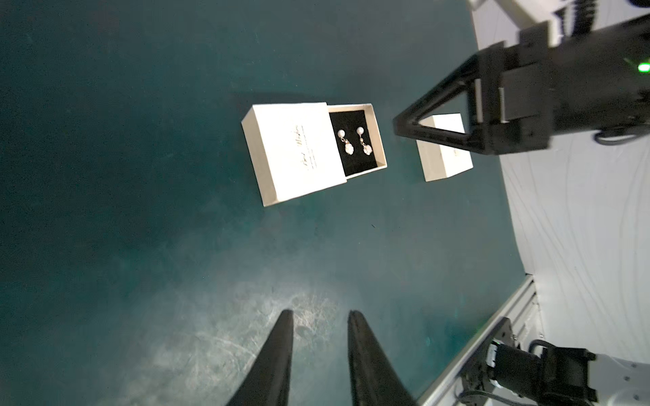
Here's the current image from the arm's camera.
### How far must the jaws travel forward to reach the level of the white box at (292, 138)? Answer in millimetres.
137 mm.

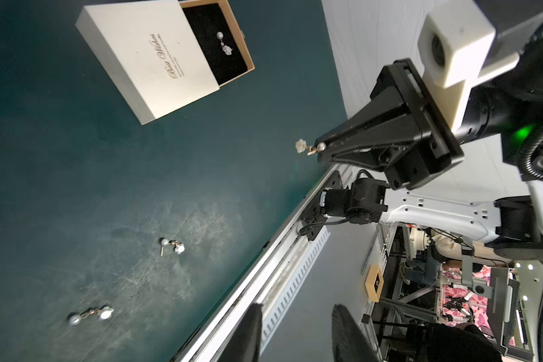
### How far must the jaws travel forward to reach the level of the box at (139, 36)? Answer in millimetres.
189 mm.

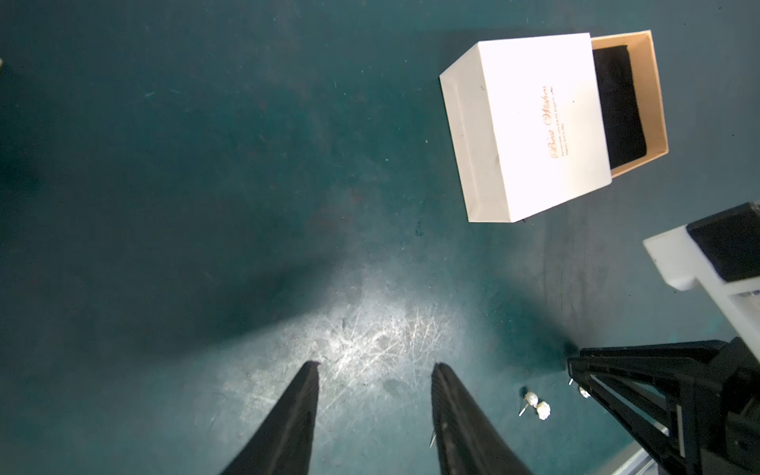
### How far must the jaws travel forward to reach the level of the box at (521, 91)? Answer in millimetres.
102 mm.

